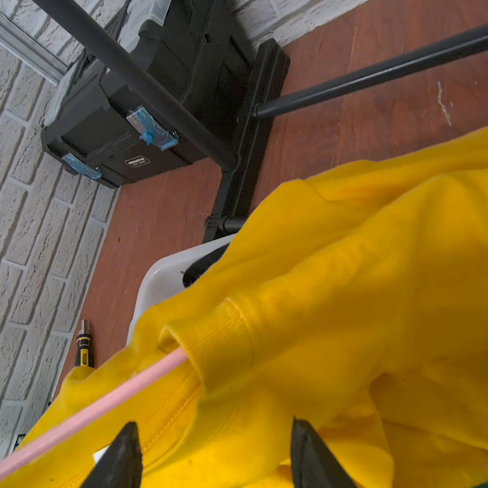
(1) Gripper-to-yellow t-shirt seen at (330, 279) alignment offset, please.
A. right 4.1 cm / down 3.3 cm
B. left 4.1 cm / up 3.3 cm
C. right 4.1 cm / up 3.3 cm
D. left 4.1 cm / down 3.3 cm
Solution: C.
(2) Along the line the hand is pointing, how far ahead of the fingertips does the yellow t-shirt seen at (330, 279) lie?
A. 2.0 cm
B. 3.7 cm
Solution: B.
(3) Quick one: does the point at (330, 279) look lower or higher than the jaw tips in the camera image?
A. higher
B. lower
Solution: A.
